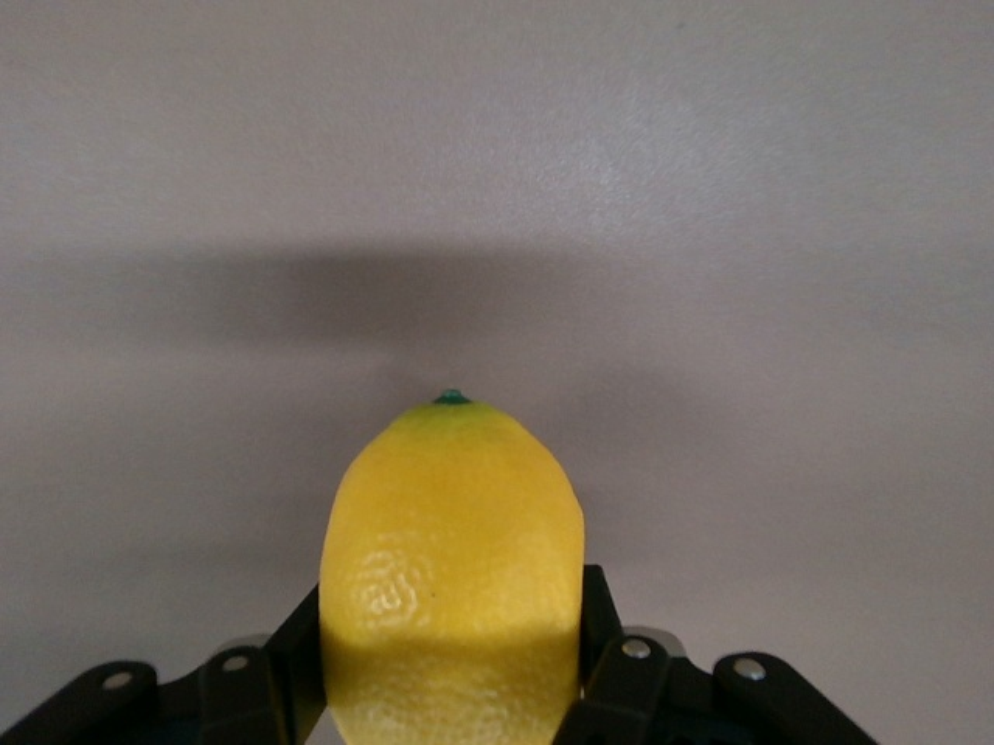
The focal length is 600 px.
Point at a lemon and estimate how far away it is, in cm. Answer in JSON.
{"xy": [451, 590], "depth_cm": 11.2}
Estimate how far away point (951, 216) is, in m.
0.183
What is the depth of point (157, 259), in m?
0.188
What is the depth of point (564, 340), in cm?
19.3
